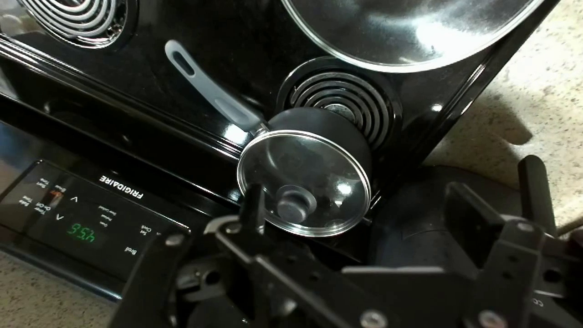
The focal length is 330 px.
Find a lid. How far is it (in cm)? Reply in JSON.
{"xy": [310, 176], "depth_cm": 47.1}
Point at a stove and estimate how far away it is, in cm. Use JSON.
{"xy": [100, 100], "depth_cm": 58.8}
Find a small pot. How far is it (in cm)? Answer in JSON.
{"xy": [306, 153], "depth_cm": 44.4}
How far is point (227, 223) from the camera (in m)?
0.119
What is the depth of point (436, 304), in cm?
8.5
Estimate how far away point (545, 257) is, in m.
0.109
